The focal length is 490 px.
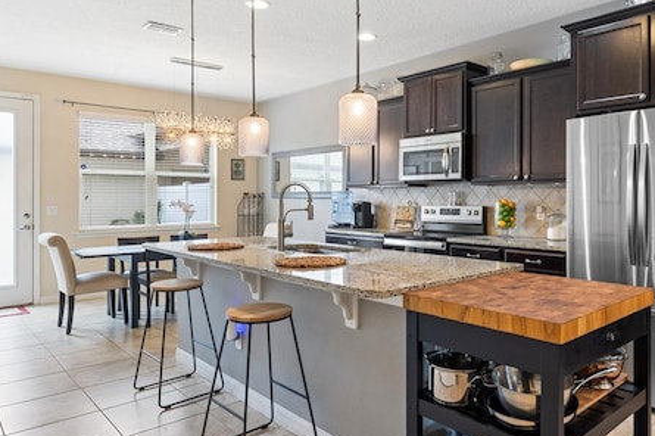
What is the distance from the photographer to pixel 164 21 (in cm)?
434

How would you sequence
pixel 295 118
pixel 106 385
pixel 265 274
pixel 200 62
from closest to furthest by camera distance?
pixel 265 274, pixel 106 385, pixel 200 62, pixel 295 118

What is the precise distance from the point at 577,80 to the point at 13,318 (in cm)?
585

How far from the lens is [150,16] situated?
167 inches

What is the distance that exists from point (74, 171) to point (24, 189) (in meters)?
0.58

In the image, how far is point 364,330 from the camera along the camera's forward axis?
226cm

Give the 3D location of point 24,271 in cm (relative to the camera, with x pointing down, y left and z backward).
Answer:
(64, 357, -610)

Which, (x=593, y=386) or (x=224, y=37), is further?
(x=224, y=37)

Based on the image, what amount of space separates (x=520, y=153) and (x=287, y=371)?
2674 mm

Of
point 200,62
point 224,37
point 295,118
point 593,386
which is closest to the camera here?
point 593,386

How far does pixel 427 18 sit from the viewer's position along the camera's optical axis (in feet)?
13.6

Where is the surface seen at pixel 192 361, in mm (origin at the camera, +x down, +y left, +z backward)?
(1082, 1010, -3793)

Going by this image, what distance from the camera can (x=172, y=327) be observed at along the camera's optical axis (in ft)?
16.6

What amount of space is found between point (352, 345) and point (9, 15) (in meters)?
4.08

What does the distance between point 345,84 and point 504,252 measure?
3421mm

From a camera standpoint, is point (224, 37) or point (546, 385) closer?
point (546, 385)

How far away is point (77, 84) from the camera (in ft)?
21.0

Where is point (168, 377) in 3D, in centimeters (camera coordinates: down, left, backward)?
(114, 112, -360)

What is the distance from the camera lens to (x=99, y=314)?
562 centimetres

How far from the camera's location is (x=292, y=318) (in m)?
2.74

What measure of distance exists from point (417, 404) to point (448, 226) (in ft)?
10.6

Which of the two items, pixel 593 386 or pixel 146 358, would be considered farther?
pixel 146 358

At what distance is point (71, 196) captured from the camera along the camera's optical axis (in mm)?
6406
